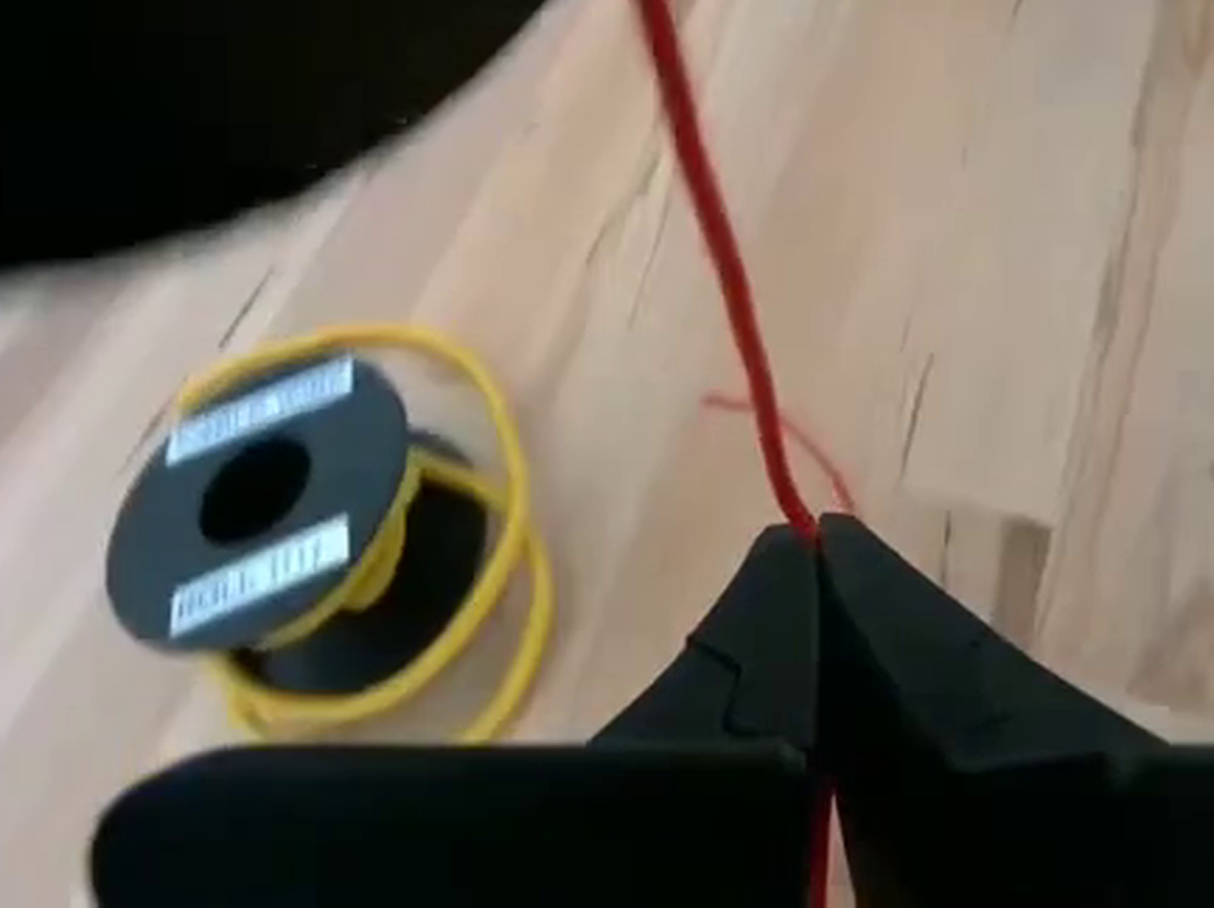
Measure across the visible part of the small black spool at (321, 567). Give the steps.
Physical size ≈ 7.2 cm
Edges: (179, 425), (413, 659)
Size in the image = √((413 - 179)² + (659 - 425)²) = 331 px
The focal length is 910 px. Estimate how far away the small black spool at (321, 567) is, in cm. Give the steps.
Distance from the camera = focal length · physical size / size in the image = 910 · 7.2 / 331 = 19.8 cm
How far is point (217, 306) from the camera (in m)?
0.267
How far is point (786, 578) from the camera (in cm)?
8.8
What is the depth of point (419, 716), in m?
0.194
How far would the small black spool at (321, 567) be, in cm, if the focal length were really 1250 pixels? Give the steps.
Distance from the camera = focal length · physical size / size in the image = 1250 · 7.2 / 331 = 27.2 cm
